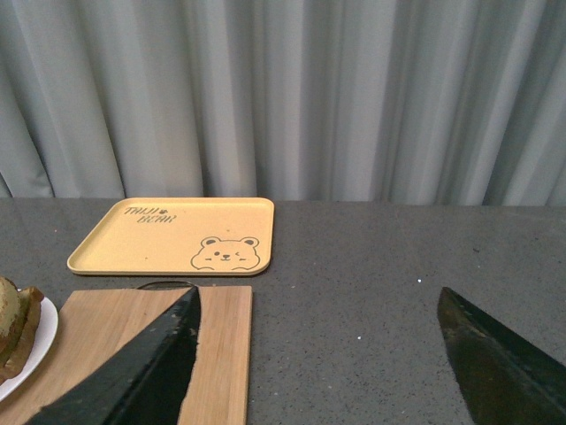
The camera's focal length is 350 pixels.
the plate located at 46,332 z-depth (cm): 39.3
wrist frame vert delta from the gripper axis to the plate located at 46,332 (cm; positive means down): 24.0
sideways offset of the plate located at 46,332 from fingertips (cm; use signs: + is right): -27.6
